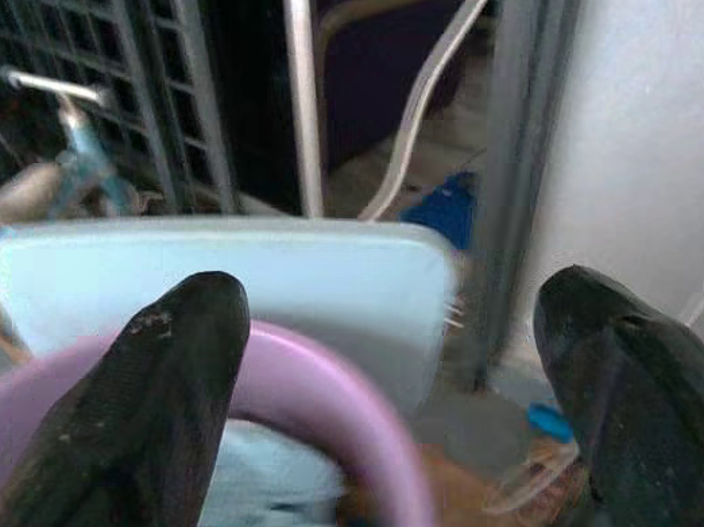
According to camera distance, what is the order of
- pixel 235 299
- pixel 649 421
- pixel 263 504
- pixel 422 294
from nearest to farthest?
1. pixel 649 421
2. pixel 235 299
3. pixel 263 504
4. pixel 422 294

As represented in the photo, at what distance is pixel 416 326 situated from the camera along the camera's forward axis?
1.159 feet

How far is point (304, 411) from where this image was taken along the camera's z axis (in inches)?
12.72

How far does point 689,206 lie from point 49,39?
129.8 centimetres

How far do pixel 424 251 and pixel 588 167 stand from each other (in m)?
0.464

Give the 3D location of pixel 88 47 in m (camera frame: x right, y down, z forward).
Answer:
(-0.560, -0.459, 1.178)

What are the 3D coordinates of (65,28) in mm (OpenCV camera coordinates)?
(-602, -493, 1165)

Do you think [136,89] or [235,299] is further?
[136,89]

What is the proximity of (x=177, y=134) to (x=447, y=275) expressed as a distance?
3.254 feet

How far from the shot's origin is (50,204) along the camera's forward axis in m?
1.091

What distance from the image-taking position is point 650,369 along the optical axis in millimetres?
68

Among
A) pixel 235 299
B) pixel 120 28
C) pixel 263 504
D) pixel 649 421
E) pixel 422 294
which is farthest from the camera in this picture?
pixel 120 28

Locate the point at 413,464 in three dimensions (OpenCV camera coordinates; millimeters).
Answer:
(29, 93, 253)

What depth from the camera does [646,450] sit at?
0.068 metres

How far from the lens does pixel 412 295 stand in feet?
1.111

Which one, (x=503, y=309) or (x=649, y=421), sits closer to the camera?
(x=649, y=421)

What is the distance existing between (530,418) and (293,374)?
67.2 cm

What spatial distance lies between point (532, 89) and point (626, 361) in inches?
25.63

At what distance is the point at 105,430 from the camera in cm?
5.9

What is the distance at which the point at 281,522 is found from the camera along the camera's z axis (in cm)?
24.8

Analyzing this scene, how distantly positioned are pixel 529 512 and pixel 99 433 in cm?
84.6

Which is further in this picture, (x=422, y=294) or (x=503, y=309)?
(x=503, y=309)

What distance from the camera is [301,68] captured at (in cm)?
96.5
